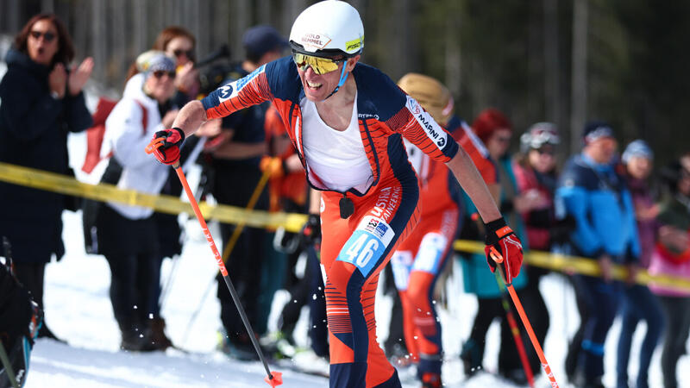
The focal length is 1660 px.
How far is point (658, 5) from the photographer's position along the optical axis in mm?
66812

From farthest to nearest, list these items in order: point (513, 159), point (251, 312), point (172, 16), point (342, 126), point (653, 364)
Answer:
point (172, 16) → point (653, 364) → point (513, 159) → point (251, 312) → point (342, 126)

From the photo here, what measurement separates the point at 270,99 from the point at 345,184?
1.90 ft

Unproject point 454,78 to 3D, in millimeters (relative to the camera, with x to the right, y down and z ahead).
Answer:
(4924, -5194, 74437)

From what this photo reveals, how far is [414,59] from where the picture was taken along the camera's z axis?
3566cm

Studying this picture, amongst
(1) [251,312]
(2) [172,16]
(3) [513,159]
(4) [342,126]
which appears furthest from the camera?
(2) [172,16]

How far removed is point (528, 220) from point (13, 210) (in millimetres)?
6551

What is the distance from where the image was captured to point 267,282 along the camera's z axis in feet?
44.8

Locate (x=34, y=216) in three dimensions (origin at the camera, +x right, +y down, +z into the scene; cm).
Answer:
(-197, 15, 1055)

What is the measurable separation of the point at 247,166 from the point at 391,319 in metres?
2.01

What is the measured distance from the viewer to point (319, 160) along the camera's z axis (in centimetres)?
804

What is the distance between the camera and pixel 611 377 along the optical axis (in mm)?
17969

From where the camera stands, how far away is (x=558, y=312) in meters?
23.4

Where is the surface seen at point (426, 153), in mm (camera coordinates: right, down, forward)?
(387, -194, 7887)

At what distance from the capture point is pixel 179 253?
12852 millimetres

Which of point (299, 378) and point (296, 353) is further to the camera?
point (296, 353)

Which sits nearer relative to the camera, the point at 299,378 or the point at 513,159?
the point at 299,378

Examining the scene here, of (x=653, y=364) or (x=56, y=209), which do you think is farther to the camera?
(x=653, y=364)

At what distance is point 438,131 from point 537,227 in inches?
322

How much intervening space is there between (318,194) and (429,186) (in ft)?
3.52

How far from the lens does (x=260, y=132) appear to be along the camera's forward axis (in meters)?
13.2

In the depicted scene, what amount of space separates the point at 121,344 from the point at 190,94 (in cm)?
218

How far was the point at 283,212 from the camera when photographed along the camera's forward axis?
15.5 m
